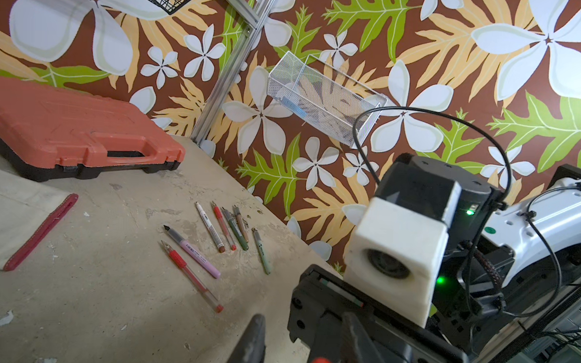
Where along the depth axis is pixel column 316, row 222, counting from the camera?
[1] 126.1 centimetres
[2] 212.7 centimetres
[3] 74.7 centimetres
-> 3
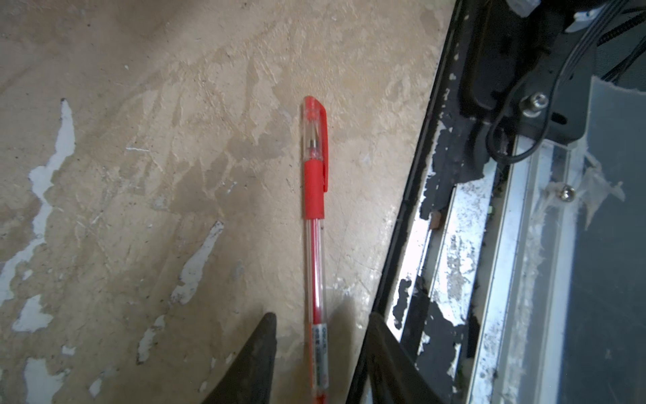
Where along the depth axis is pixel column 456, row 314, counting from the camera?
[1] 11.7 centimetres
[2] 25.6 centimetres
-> 1
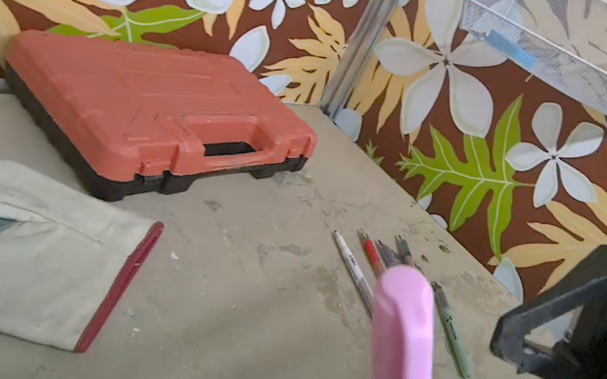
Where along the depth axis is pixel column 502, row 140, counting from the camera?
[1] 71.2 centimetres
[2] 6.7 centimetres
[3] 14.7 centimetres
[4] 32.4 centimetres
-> 1
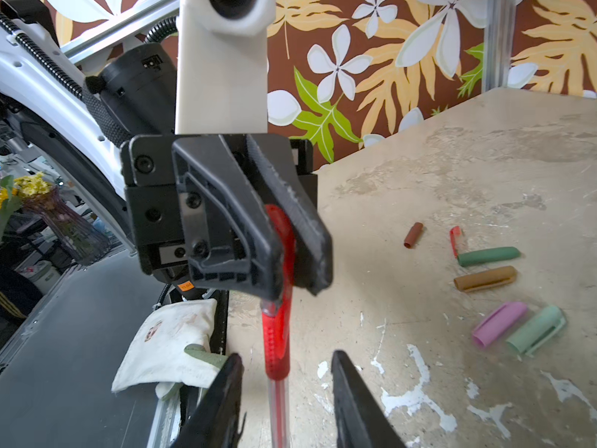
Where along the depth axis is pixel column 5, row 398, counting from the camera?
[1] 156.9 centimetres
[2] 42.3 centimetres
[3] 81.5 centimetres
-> 2
